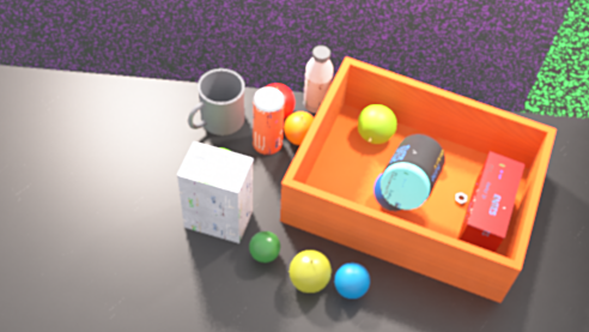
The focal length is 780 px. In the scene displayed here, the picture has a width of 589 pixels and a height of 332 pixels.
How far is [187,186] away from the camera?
123.3 centimetres

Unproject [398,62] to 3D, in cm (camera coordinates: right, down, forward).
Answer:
(26.2, -26.0, 195.4)

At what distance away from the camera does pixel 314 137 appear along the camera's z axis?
1.325 m

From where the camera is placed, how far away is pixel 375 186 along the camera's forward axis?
1350mm

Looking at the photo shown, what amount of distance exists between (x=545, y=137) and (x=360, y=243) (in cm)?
38.3

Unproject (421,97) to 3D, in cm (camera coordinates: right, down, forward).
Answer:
(23.2, -12.4, 140.8)

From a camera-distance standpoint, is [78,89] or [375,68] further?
[78,89]

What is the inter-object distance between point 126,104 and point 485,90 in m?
0.972

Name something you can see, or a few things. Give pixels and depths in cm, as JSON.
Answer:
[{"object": "box", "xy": [491, 203], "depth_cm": 128.4}, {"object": "can", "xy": [267, 120], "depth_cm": 135.0}, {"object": "jar", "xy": [412, 171], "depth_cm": 121.2}]

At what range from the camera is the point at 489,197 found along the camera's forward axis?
4.232 ft

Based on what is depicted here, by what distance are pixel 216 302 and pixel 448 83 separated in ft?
3.273

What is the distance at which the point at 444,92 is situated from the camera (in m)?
1.386

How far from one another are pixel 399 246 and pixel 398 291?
8.0 centimetres

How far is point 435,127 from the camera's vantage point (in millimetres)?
1458

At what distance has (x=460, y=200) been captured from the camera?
54.52 inches

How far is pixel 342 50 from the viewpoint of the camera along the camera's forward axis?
1.934m
